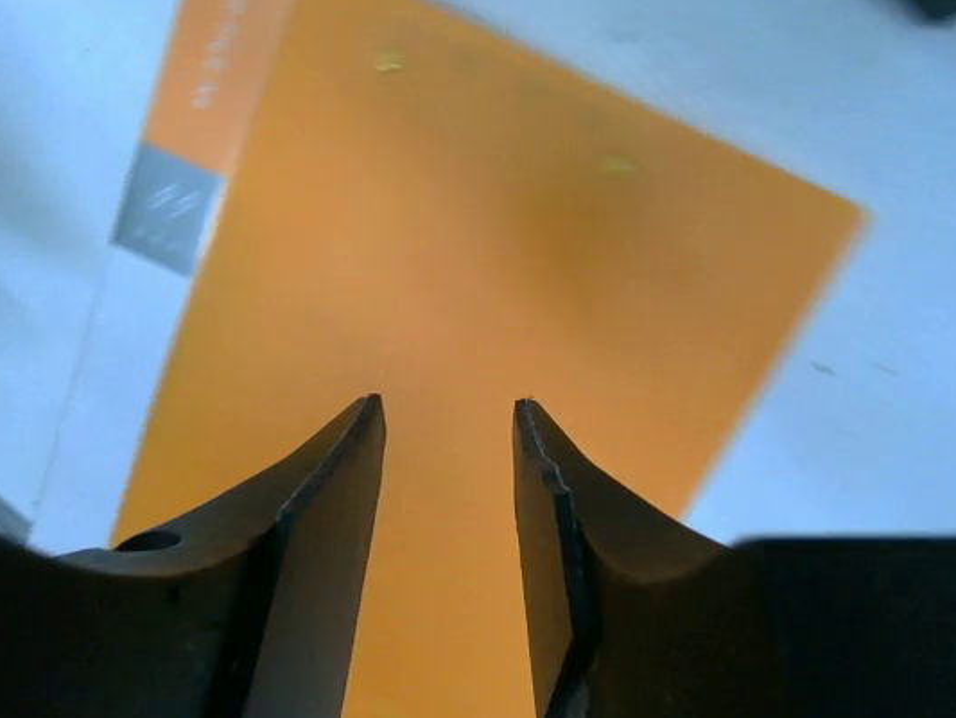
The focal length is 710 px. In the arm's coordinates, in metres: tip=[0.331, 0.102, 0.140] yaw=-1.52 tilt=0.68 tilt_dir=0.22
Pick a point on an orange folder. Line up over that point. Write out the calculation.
Orange folder: at (495, 255)
Spot straight below the gripper: (507, 309)
Offset right in the image ≈ -0.005 m
Offset up in the image ≈ 0.020 m
Image right, in the arm's axes = (cos(yaw), sin(yaw)) = (cos(-1.52), sin(-1.52)) = (0.051, -0.999)
Image up, in the arm's axes = (-sin(yaw), cos(yaw)) = (0.999, 0.051)
Move = offset right · image right + offset up · image up = -0.005 · (0.051, -0.999) + 0.020 · (0.999, 0.051) = (0.020, 0.006) m
New position = tip + move = (0.331, 0.102) + (0.020, 0.006) = (0.351, 0.108) m
Length of the move = √(0.020² + 0.006²) = 0.021 m
Lined up to begin with (within 0.02 m)? 0.021 ≥ 0.02, so no
